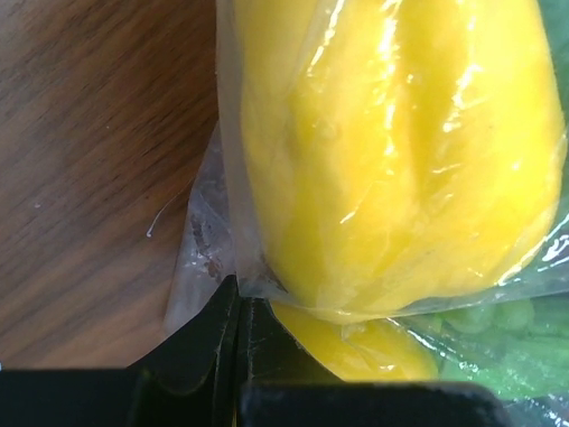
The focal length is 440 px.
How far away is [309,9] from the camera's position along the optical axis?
87 millimetres

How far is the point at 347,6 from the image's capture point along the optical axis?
3.45 inches

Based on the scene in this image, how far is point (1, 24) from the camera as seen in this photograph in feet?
0.34

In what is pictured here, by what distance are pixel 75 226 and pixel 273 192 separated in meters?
0.08

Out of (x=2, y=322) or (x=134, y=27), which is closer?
(x=134, y=27)

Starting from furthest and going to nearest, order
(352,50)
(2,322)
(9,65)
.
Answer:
(2,322) → (9,65) → (352,50)

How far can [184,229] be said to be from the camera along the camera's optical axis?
0.15 meters

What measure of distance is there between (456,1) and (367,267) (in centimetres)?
5.9

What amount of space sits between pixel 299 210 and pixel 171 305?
9.1 centimetres

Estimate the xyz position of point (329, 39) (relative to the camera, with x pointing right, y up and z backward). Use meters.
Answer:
(0.009, 0.035, -0.089)

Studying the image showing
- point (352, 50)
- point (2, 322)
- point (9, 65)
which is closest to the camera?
point (352, 50)

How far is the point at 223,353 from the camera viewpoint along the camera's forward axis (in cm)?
8.4

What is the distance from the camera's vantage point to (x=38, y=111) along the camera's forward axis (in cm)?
11.8

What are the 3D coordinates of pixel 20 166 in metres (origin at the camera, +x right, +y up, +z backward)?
(-0.077, 0.014, -0.124)

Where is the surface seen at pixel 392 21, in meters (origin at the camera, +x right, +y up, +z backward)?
(0.022, 0.039, -0.090)

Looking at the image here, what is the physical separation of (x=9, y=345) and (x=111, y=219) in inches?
2.63

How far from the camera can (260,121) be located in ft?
0.31

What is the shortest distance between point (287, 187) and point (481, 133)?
0.04 metres

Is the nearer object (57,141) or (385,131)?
(385,131)

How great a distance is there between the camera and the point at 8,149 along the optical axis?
0.12m

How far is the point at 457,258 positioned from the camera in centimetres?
10.4

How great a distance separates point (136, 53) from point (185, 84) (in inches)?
0.62
